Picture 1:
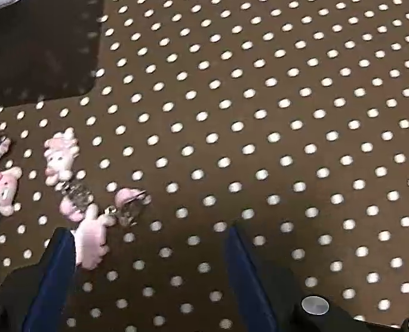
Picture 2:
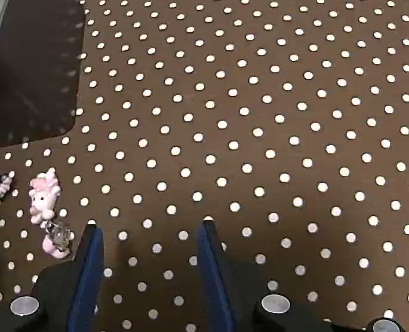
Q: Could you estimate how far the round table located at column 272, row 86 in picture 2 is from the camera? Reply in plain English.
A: About 17.0 centimetres.
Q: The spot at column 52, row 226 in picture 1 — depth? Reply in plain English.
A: Roughly 15.3 centimetres from the viewpoint.
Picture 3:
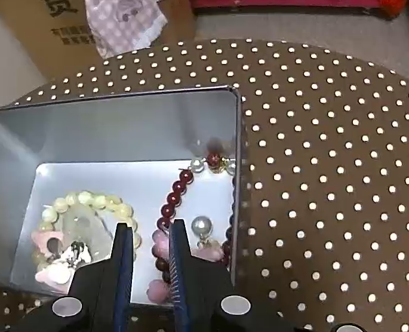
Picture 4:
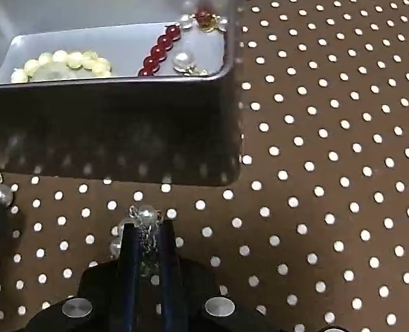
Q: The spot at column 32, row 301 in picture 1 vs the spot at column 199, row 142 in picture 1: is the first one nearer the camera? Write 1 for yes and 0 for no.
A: 1
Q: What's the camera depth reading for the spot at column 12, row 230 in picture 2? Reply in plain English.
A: Estimated at 16.5 centimetres.
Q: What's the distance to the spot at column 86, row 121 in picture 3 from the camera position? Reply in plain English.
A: Its depth is about 18.7 centimetres.
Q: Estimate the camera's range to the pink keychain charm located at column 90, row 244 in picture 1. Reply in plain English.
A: Approximately 14.2 centimetres.
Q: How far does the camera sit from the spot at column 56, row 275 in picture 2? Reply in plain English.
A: The depth is 8.9 centimetres.
